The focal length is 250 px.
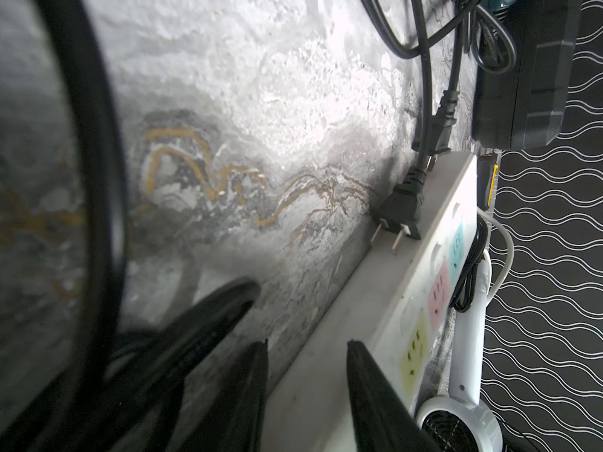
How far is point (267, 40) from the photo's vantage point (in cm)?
7.9

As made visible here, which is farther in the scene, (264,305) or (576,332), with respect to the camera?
(576,332)

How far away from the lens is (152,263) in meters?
0.067

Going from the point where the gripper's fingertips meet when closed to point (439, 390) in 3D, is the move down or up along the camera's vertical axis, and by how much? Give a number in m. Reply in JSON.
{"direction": "down", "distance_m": 0.173}

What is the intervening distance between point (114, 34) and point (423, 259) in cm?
14.1

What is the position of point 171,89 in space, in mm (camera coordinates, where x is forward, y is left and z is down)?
(63, 33, -32)

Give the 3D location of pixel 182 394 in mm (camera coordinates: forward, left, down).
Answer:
(75, 34, 45)

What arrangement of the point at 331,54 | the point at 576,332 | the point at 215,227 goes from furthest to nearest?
the point at 576,332 > the point at 331,54 > the point at 215,227

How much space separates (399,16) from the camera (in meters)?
0.135

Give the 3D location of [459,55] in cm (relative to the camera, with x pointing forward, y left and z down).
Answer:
(15.9, -10.5, -10.6)

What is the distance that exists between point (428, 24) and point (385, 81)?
0.237 ft

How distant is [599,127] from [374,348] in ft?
2.234

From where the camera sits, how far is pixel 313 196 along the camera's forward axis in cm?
10.8

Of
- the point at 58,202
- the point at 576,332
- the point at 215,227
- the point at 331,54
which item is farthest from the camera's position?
the point at 576,332

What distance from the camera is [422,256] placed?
130 millimetres

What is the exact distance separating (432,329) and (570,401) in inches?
27.68

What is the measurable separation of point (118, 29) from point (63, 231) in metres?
0.042

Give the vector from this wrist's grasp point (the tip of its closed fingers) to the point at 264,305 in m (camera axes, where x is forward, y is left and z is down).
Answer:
(0.000, 0.017, -0.018)

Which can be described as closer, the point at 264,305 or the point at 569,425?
the point at 264,305

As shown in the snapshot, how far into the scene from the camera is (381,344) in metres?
0.106

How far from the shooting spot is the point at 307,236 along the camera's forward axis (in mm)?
109

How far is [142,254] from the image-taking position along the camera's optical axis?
65 mm

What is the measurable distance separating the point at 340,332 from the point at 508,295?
0.693m

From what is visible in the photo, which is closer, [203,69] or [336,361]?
[203,69]

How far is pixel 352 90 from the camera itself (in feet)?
0.379

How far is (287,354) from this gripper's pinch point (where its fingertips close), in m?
0.019

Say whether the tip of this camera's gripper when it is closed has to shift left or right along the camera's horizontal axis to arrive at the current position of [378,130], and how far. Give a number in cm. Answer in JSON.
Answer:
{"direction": "right", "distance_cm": 4.0}
